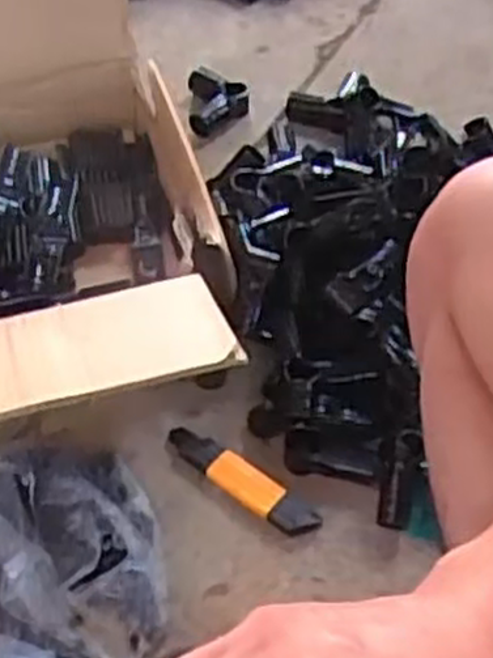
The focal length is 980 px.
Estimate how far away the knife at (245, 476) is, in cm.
84.4
